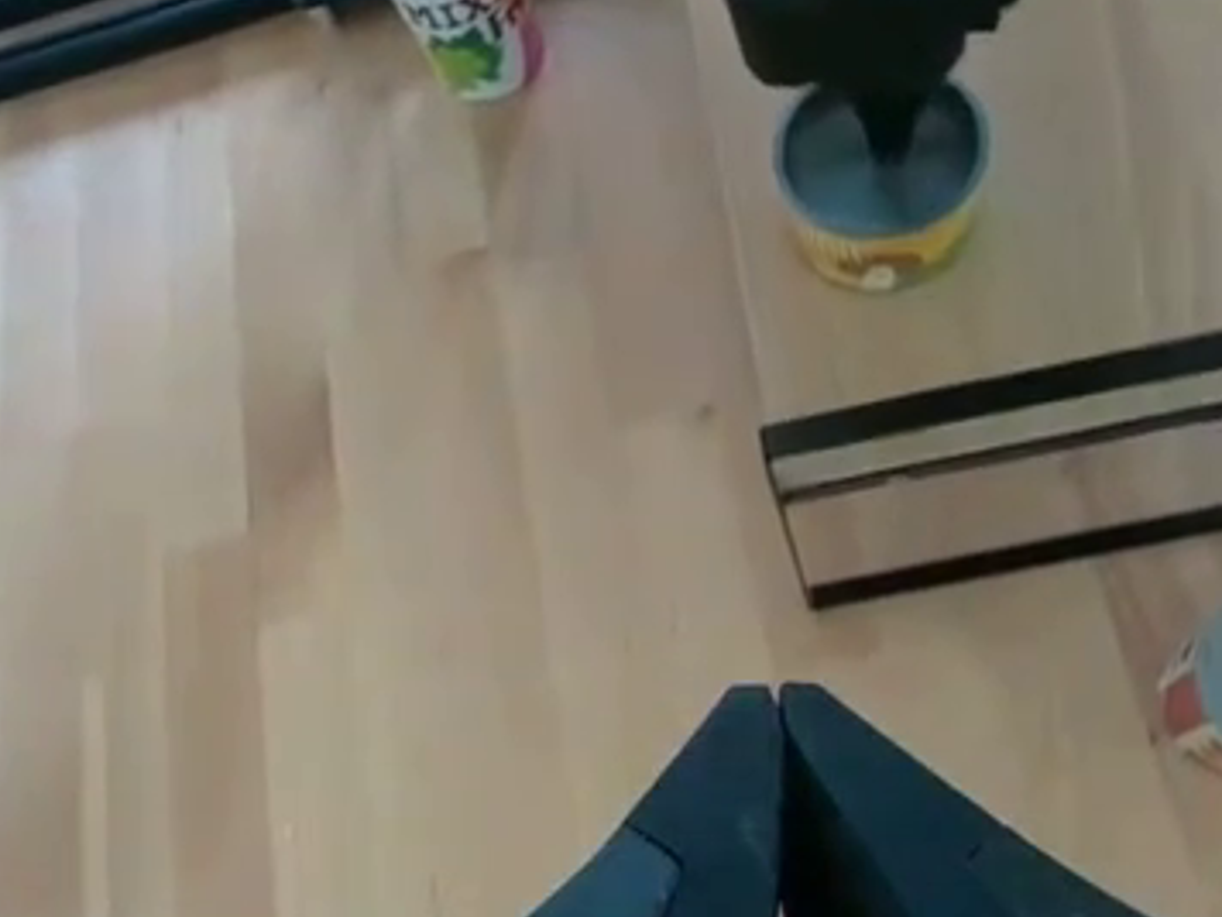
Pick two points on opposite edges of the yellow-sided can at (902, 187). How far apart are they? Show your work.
Actual size ~ 5.8 cm
Edges: (785, 193), (980, 184)
Size in the image = sqrt((980 - 785)**2 + (193 - 184)**2) = 195 px
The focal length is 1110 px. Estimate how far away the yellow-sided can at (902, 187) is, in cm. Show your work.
Distance = focal length * actual size / size in the image = 1110 * 5.8 / 195 = 33.0 cm
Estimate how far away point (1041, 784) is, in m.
0.443
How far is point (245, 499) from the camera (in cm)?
55.1
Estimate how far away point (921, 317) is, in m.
0.351
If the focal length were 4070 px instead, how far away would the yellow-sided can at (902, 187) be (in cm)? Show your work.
Distance = focal length * actual size / size in the image = 4070 * 5.8 / 195 = 121.1 cm
